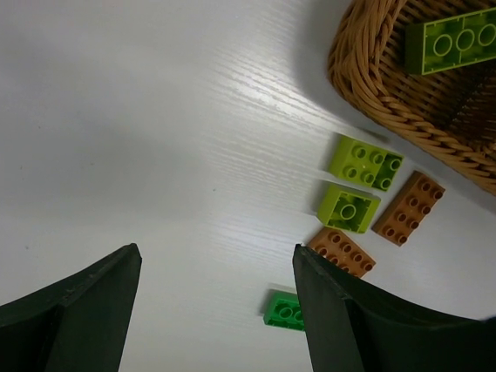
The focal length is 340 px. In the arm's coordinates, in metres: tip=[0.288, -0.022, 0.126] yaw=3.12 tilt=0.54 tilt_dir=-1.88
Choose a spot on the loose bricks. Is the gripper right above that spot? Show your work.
Loose bricks: at (365, 162)
Where the gripper would land: (194, 179)
Offset right in the image ≈ 0.130 m
Offset up in the image ≈ 0.012 m
Image right, in the arm's axes = (cos(yaw), sin(yaw)) = (cos(3.12), sin(3.12)) = (-1.000, 0.022)
Image up, in the arm's axes = (-sin(yaw), cos(yaw)) = (-0.022, -1.000)
Move = offset right × image right + offset up × image up = 0.130 × (-1.000, 0.022) + 0.012 × (-0.022, -1.000) = (-0.130, -0.009) m
Goal = tip + move = (0.288, -0.022) + (-0.130, -0.009) = (0.158, -0.031) m
Length of the move = √((-0.130)² + (-0.009)²) = 0.130 m
Lined up (within 0.02 m)? 0.130 ≥ 0.02, so no
